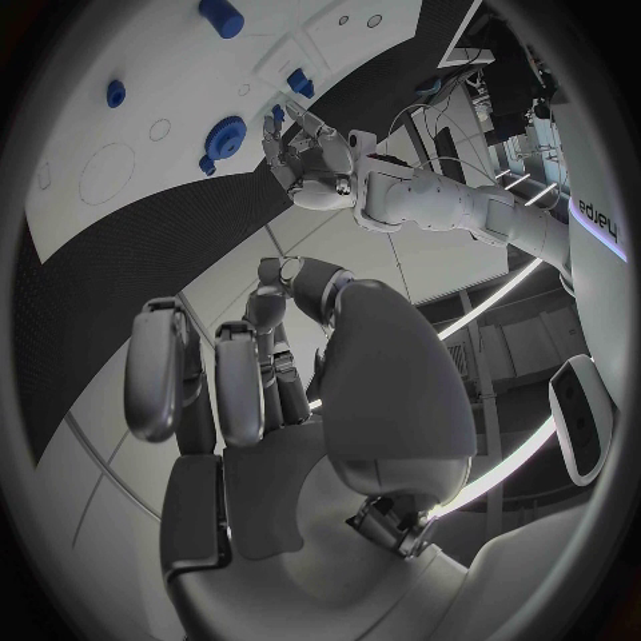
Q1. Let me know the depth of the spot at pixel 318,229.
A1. 1.53 m.

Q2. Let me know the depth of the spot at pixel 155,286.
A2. 0.42 m.

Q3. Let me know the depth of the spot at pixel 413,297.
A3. 1.43 m.

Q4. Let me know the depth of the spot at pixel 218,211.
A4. 0.41 m.

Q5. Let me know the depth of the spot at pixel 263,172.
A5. 0.41 m.

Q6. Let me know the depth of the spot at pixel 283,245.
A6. 1.69 m.

